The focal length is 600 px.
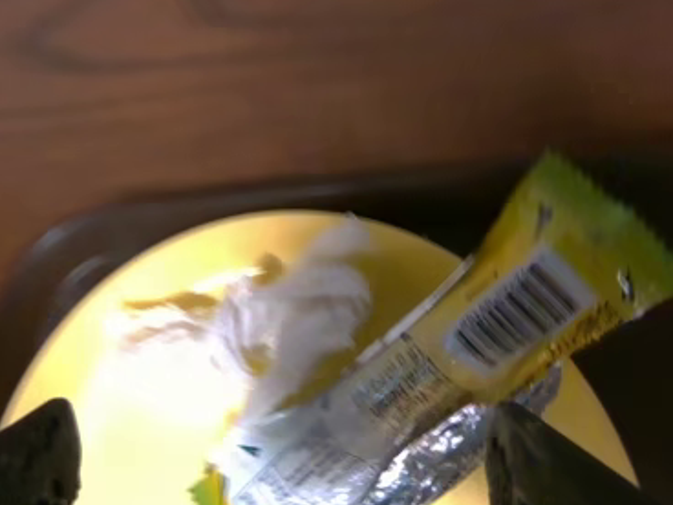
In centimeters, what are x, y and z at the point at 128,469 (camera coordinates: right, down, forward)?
(-6.7, 7.0, 18.6)

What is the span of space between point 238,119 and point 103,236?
0.07 m

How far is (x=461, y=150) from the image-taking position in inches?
8.07

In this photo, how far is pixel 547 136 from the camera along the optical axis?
0.658ft

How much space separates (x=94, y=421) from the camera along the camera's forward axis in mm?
191

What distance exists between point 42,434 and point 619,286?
11.5cm

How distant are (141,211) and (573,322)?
0.15 m

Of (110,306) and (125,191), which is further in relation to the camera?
(125,191)

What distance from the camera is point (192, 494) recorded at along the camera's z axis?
0.17 metres

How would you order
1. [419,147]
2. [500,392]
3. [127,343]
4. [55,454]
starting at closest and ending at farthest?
[55,454] < [500,392] < [127,343] < [419,147]

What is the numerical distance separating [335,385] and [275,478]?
0.095 feet

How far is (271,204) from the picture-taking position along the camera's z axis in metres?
0.21

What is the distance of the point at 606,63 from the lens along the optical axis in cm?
20.4

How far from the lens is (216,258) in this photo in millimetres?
188

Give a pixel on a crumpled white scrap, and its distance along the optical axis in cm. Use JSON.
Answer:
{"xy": [291, 317], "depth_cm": 16.5}

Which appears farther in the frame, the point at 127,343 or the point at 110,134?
the point at 110,134

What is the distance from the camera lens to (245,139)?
22.4 centimetres

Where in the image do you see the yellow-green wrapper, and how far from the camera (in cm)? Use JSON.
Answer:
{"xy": [483, 359], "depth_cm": 14.2}

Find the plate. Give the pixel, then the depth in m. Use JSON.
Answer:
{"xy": [117, 441], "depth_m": 0.189}

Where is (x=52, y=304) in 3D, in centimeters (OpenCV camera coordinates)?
(-10.7, 2.0, 21.5)
